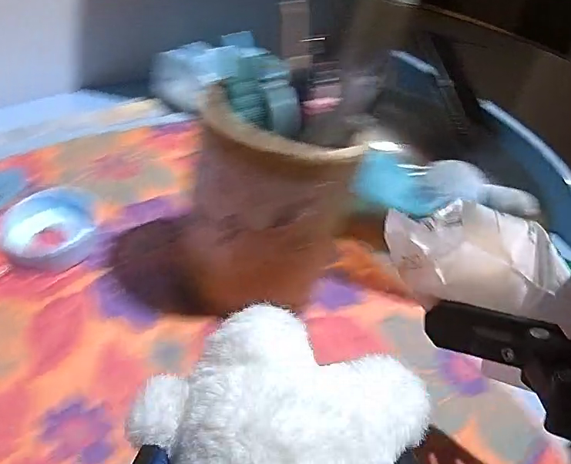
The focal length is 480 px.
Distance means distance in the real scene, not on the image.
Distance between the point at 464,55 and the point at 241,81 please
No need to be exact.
about 83 centimetres
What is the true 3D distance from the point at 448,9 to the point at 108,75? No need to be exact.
about 49 centimetres
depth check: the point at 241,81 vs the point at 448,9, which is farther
the point at 448,9
